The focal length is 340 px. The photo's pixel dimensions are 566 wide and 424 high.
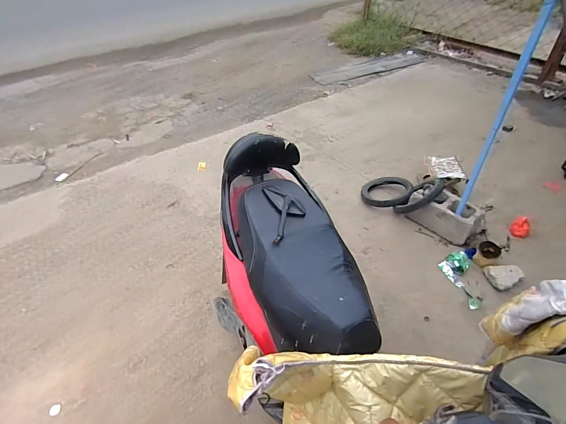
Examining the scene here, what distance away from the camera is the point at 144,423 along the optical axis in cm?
119.3

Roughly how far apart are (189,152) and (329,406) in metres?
1.780

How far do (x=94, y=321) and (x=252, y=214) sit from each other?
966 mm

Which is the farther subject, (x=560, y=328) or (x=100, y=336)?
(x=100, y=336)

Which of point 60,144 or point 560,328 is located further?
point 60,144

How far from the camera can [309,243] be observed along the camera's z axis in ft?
3.195

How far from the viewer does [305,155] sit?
2.144 meters

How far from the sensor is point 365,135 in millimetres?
2152

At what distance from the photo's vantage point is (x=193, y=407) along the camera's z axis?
1229mm

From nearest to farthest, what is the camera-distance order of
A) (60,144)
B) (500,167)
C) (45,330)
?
(45,330)
(500,167)
(60,144)

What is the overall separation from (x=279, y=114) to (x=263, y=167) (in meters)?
1.426

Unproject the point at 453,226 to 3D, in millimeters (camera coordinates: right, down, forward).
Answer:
(752, 66, 1504)

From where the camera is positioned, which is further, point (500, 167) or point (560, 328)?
point (500, 167)

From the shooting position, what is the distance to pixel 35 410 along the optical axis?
120.3cm

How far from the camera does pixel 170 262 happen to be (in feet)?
5.475

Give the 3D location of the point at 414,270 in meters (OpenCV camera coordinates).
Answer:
(0.580, 0.260, 1.504)

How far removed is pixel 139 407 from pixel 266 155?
1.009 meters

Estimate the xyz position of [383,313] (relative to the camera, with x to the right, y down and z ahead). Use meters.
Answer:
(0.434, 0.436, 1.463)

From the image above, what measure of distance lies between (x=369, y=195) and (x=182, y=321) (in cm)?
111.7

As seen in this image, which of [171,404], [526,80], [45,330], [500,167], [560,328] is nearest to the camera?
[560,328]

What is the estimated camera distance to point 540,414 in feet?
1.322

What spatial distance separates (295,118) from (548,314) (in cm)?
203.6

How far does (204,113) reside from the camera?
2.532 metres
